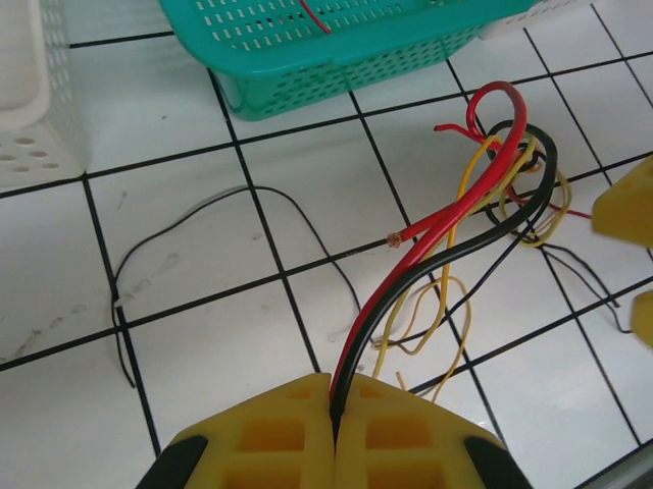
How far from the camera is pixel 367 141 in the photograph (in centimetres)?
30.8

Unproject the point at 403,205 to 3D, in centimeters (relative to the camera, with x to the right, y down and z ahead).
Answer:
(5.8, -3.1, 29.9)

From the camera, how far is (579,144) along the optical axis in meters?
0.355

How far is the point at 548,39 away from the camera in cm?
38.5

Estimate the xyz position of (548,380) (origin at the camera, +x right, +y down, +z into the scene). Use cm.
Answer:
(15.9, 9.5, 28.4)

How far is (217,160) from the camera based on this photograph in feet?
0.911

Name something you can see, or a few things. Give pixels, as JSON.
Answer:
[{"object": "loose thin black cable", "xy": [277, 192]}, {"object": "red cable", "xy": [449, 218]}]

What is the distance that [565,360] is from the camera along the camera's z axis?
292 millimetres

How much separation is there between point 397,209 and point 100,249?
0.199 metres

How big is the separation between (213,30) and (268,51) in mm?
149

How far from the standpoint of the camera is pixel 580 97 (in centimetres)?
37.2

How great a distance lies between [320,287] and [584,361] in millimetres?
204

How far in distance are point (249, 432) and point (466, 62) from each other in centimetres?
37.1

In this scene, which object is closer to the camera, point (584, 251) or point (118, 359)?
point (118, 359)

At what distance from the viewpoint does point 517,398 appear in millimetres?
276

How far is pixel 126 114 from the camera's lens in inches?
10.72

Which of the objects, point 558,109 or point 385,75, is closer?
point 385,75

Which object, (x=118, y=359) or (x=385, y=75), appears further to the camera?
(x=385, y=75)
